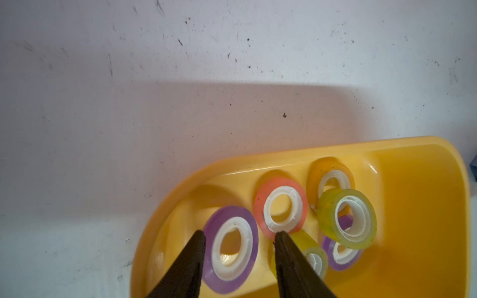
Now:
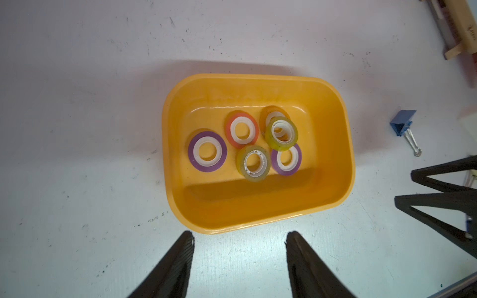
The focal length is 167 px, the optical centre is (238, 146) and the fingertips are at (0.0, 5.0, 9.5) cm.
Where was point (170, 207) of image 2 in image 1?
out of view
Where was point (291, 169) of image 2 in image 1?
[348, 261]
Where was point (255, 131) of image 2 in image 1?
[302, 207]
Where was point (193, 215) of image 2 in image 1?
out of view
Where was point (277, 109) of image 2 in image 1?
[336, 166]
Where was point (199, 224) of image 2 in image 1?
out of view
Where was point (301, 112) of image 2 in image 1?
[367, 166]
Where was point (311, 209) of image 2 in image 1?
out of view
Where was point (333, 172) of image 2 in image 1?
[419, 273]
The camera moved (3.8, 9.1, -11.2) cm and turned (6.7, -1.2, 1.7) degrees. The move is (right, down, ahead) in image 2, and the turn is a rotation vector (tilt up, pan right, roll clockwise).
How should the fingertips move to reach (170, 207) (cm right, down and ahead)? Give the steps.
Match in image 1: out of view, so can't triangulate
Estimated depth ≈ 16.5 cm
Right of the camera ≈ -6.7 cm
Down from the camera ≈ 5.6 cm
From the fingertips = (right, down, depth) − fingertips = (-6.7, 5.6, 16.5) − (0.0, 5.0, 9.5) = (-6.7, 0.6, 7.0) cm
Is that point where the fingertips would close? no
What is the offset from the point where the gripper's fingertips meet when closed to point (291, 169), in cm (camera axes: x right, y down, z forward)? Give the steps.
Match in image 1: (348, 261)
Lens distortion: small
Without the rotation = (348, 261) rotated by (-6.7, 1.2, -1.7) degrees = (368, 291)
Shift in y = 291 − 169 = 122 px
Pixels from centre = 291 − 146 = 145 px
Depth = (focal length × move down − pixels from centre × move ahead) ÷ shift = (167 × 9.1 − 145 × (-11.2)) ÷ 122 = (1519.7 − (-1624)) ÷ 122 = 3143.7 ÷ 122 = 25.8 cm
Right of the camera ≈ 8.1 cm
Down from the camera ≈ 3.3 cm
From the fingertips = (right, down, depth) − fingertips = (8.1, 3.3, 25.8) − (0.0, 5.0, 9.5) = (8.1, -1.7, 16.3) cm
Is that point where the fingertips would close? no
